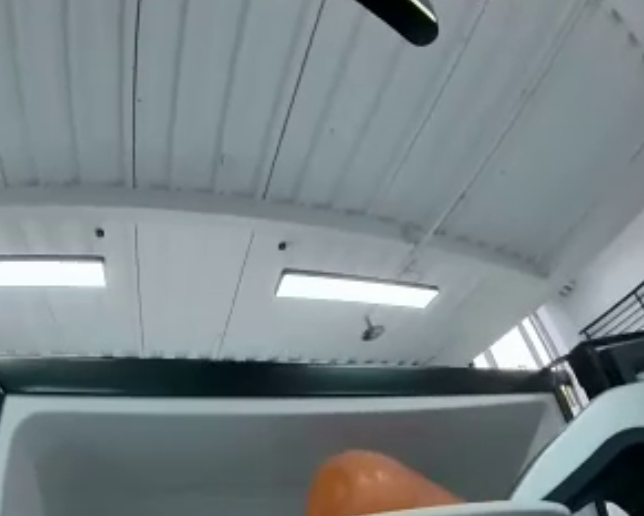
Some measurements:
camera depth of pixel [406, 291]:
228.7cm
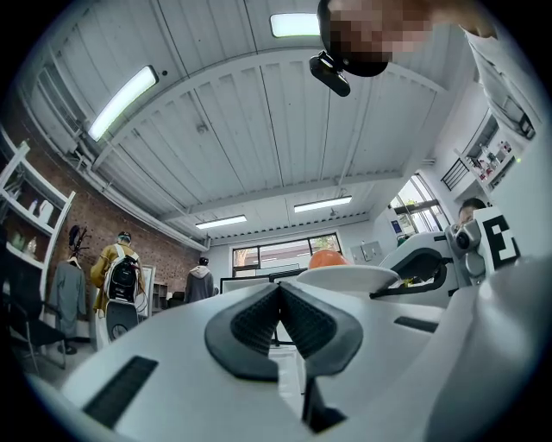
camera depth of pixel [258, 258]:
410.9cm
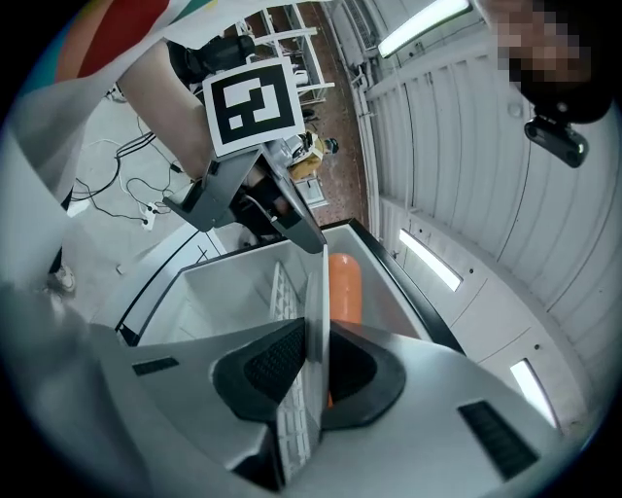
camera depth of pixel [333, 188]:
267.1cm
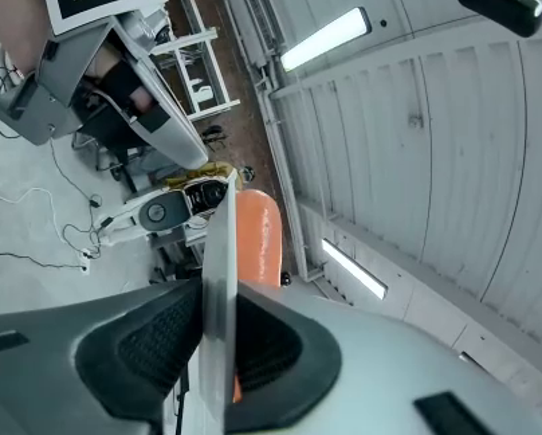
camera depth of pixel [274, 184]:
367.7cm
